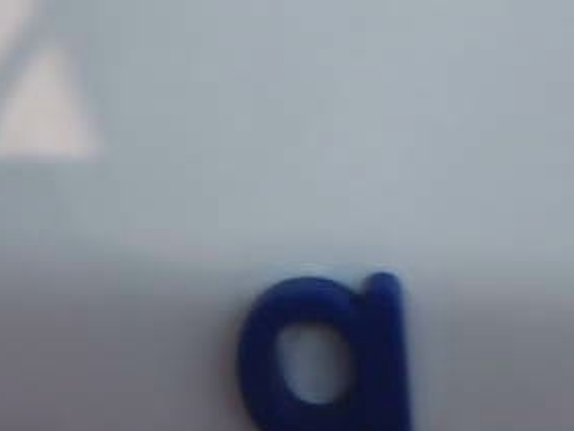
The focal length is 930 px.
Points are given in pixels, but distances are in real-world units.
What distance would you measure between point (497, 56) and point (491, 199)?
0.064ft

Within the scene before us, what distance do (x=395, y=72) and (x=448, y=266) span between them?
28 millimetres

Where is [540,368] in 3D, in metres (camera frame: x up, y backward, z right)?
(-0.021, -0.130, 0.035)

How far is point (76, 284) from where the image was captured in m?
0.137

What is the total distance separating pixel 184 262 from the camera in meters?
0.134

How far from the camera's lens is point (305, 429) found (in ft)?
0.434

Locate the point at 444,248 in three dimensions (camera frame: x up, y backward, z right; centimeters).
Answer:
(-0.5, -12.8, 2.2)

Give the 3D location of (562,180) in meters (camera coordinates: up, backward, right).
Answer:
(0.004, -0.123, 0.037)

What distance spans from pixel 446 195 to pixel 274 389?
0.035 metres

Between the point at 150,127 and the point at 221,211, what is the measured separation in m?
0.015

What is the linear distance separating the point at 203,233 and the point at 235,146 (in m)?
0.013

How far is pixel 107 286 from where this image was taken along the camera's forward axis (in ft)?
0.448

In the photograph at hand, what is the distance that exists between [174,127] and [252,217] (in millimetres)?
16

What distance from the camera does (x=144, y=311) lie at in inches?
5.38

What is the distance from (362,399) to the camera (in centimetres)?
13.0

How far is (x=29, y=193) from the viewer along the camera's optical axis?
0.443 feet

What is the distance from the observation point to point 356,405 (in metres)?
0.130

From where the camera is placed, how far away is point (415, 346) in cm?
13.2
